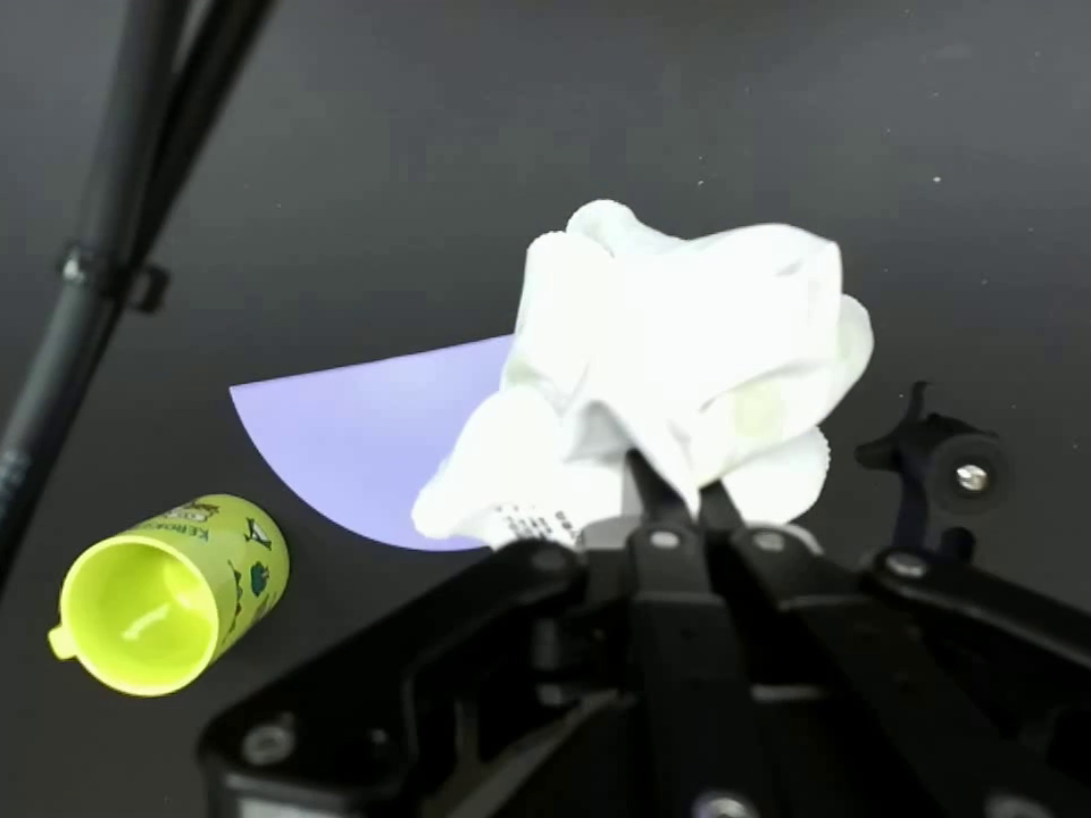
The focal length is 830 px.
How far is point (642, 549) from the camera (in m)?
0.126
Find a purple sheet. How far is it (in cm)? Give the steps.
Location: (352, 427)
Edges: (370, 363), (404, 546)
Apparent size = √((404 - 370)² + (546 - 363)²) = 186 px
Physical size ≈ 11.1 cm
Depth = focal length · physical size / apparent size = 830 · 11.1 / 186 = 49.5 cm
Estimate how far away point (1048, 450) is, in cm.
45.1
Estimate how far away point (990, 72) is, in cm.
42.7
